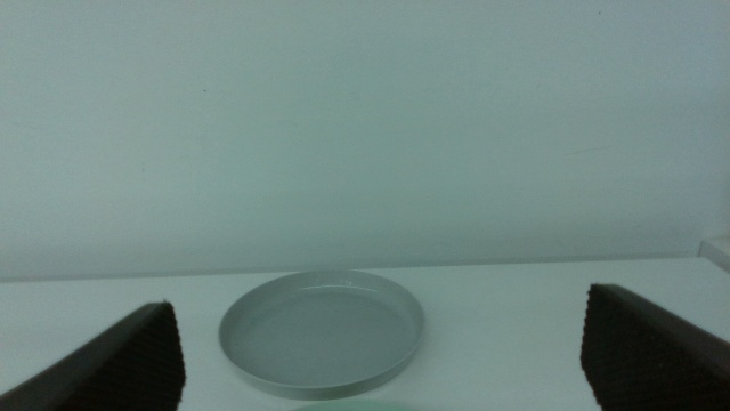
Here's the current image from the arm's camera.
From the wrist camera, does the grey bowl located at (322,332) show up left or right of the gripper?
left
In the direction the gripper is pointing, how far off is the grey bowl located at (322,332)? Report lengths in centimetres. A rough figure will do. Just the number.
33
